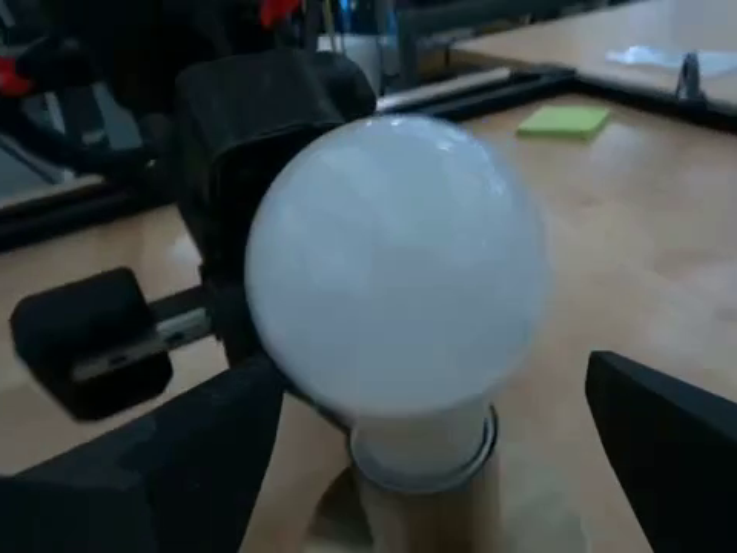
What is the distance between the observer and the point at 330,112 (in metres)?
0.162

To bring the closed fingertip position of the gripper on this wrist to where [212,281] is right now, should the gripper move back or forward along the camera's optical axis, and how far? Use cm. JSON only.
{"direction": "forward", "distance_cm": 7.6}

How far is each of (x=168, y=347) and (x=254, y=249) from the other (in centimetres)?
11.2

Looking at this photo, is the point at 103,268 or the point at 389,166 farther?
the point at 103,268

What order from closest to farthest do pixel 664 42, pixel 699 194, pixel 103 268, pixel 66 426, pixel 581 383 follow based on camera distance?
pixel 581 383, pixel 66 426, pixel 699 194, pixel 103 268, pixel 664 42

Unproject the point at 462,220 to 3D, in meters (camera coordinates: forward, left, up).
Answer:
(0.088, -0.017, 0.010)

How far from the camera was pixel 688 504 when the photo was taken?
7.4 centimetres

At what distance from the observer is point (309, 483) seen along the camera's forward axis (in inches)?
8.36

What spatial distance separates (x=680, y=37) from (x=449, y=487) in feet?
2.916

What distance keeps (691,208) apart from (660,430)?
0.328 m

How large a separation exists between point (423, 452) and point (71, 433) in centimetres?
22.1

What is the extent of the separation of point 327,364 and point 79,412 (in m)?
0.131

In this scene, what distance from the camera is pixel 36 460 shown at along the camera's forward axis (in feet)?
0.821

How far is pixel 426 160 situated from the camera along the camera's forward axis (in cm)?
9.2

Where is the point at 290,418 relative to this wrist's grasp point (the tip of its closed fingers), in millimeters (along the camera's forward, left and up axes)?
(135, 52, -50)

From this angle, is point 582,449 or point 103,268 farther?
point 103,268

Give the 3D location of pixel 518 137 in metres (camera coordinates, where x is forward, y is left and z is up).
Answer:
(0.508, -0.154, 0.143)

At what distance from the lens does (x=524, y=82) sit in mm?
622

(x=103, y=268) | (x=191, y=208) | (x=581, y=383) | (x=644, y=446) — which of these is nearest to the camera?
(x=644, y=446)

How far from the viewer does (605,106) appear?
1.784 ft

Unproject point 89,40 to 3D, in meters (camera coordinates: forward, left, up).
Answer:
(0.186, 0.102, 0.087)

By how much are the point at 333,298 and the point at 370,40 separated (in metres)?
2.585

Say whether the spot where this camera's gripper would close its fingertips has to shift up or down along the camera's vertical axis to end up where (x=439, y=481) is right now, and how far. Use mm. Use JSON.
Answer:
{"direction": "down", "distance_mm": 35}

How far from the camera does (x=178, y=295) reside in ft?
0.646

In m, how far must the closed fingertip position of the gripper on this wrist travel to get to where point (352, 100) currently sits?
0.107

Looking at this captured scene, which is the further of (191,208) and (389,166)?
(191,208)

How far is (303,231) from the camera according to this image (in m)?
0.091
